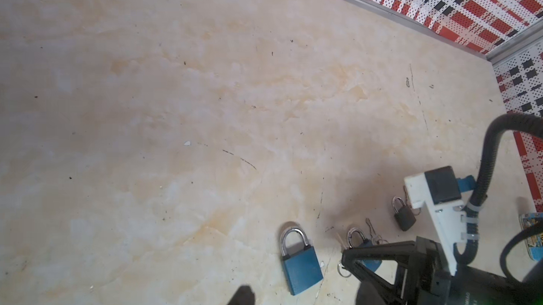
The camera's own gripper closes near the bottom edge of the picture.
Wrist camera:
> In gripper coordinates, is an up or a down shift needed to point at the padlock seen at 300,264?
down
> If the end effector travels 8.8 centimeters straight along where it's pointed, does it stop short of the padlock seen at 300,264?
yes
